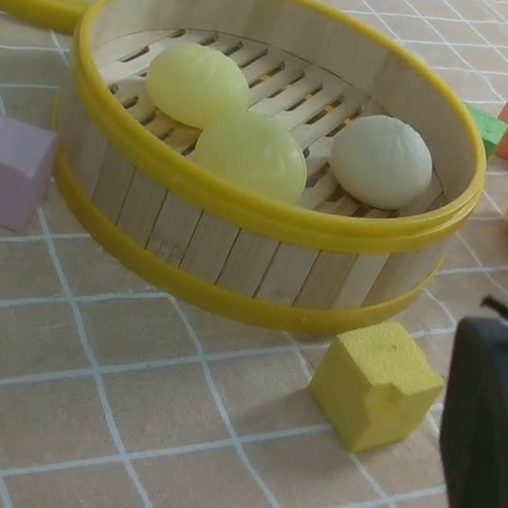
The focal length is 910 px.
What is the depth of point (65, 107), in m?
0.44
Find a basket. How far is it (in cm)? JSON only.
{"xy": [316, 267], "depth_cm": 39.2}
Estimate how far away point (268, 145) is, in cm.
41.8
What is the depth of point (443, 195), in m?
0.47
